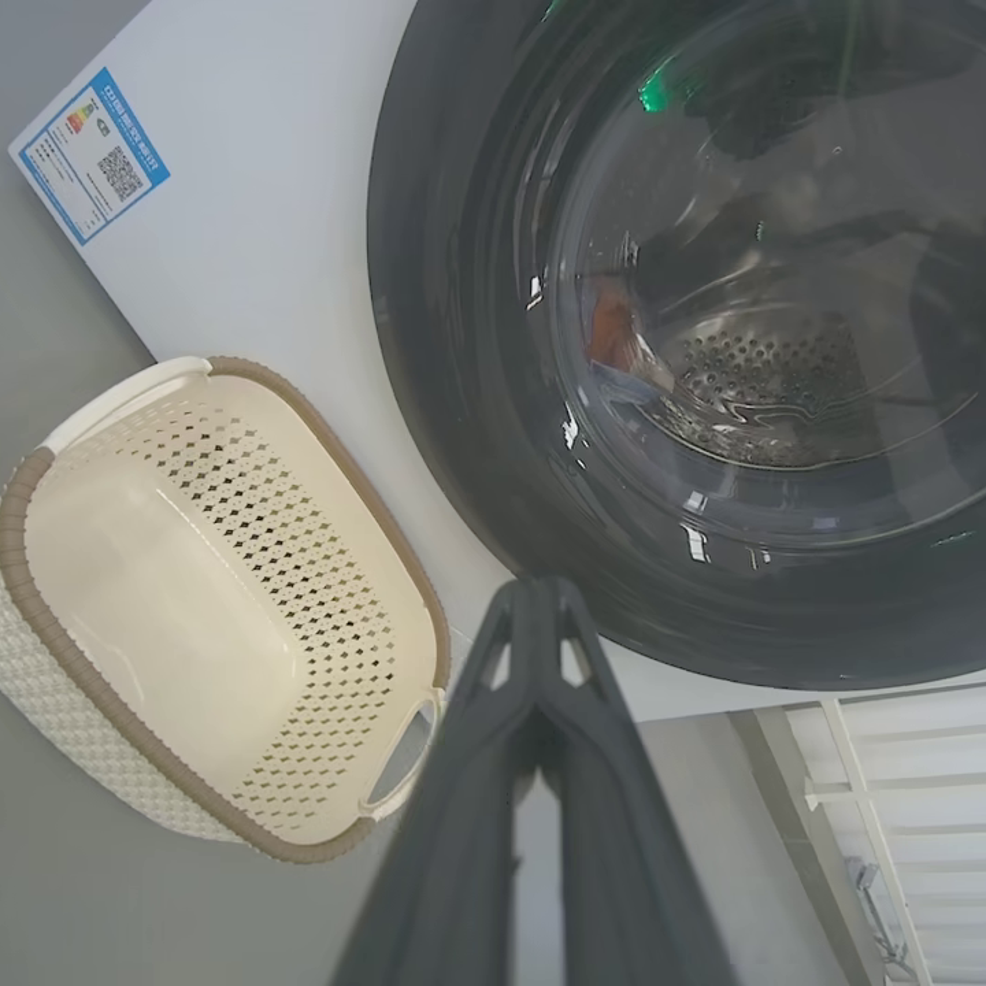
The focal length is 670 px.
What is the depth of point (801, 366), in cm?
39.6
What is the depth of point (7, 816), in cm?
32.7
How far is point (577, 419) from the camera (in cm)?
42.4
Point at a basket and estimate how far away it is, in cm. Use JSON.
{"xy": [186, 590], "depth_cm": 46.3}
